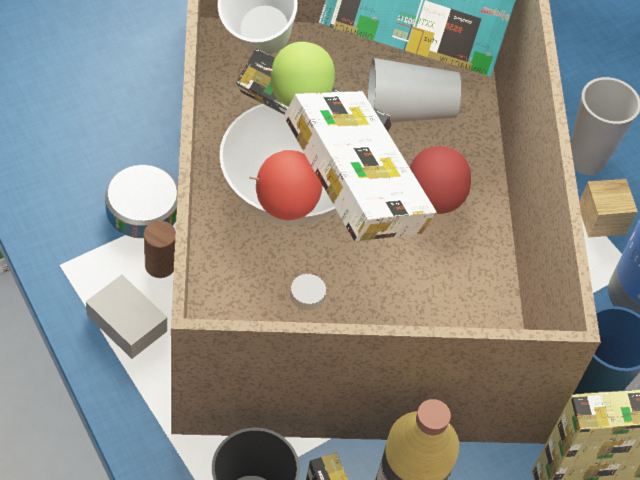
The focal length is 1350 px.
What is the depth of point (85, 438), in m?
2.365
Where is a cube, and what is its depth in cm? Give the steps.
Position in the image: (607, 208)
Edge pixels: (605, 180), (610, 235)
Apparent span = √((610 − 605)² + (235 − 180)²) = 55 px
Real span ≈ 6.5 cm
Distance = focal length × real span / apparent span = 1350 × 6.5 / 55 = 159.5 cm
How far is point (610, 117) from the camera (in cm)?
163.9
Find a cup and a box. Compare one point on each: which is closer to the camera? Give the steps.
Cup: pixel (597, 132), depth ≈ 158.3 cm
Box: pixel (359, 165), depth ≈ 142.2 cm
Comparison: 142.2 < 158.3
Answer: box
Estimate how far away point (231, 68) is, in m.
1.698
